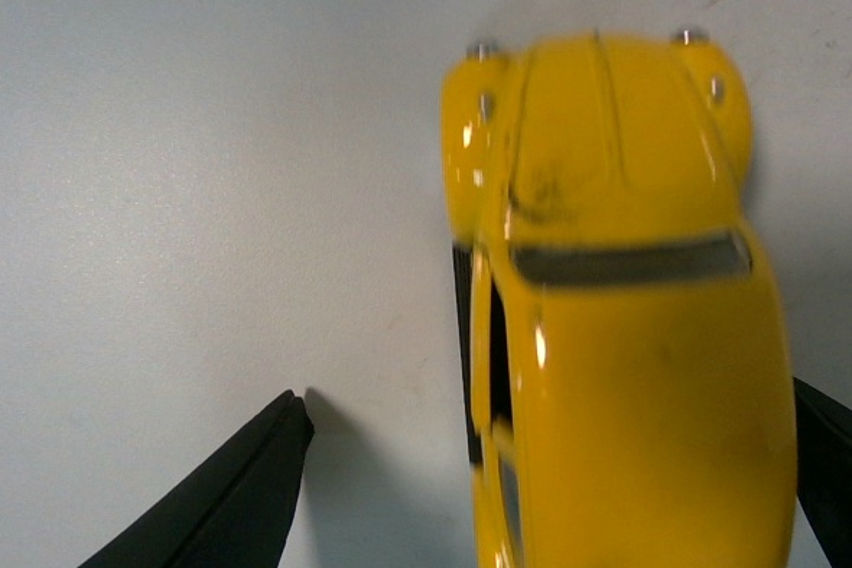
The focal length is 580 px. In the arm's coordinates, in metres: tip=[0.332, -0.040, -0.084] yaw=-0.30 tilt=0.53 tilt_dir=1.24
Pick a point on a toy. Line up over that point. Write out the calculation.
Toy: at (620, 338)
Where the gripper would land: (507, 401)
Gap right in the image ≈ 0.010 m
Gap up in the image ≈ 0.015 m
Image right, in the arm's axes = (cos(yaw), sin(yaw)) = (cos(-0.30), sin(-0.30)) = (0.955, -0.296)
Image up, in the arm's axes = (-sin(yaw), cos(yaw)) = (0.296, 0.955)
Move = gap right × image right + gap up × image up = 0.010 × (0.955, -0.296) + 0.015 × (0.296, 0.955) = (0.014, 0.011) m
Goal = tip + move = (0.332, -0.040) + (0.014, 0.011) = (0.346, -0.029) m
Distance to move = √(0.014² + 0.011²) = 0.018 m
Lined up before moving (within 0.02 m)? 0.018 < 0.02, so yes
